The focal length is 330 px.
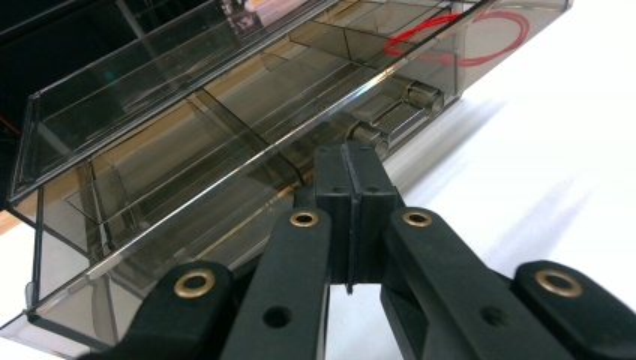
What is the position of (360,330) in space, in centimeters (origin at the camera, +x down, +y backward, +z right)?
(6.8, -14.4, 2.0)

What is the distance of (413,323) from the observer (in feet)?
0.24

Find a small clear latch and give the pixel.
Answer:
(393, 113)

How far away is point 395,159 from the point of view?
211 mm

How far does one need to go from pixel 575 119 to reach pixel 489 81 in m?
0.06

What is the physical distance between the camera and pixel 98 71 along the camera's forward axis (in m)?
0.21

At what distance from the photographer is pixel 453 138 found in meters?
0.21

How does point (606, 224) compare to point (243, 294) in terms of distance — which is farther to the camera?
point (606, 224)

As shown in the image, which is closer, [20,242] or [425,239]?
[425,239]

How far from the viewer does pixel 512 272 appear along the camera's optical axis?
142 mm

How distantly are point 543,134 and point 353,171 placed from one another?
15.6 centimetres

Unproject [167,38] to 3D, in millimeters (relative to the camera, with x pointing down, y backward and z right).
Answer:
(-96, -221, -102)

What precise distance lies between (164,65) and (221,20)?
5.3 cm

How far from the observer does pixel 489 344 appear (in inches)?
1.80

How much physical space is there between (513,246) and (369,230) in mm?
102

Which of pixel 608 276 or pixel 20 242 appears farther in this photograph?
pixel 20 242

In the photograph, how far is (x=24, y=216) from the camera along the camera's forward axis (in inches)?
4.25

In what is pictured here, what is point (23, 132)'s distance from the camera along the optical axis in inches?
6.06
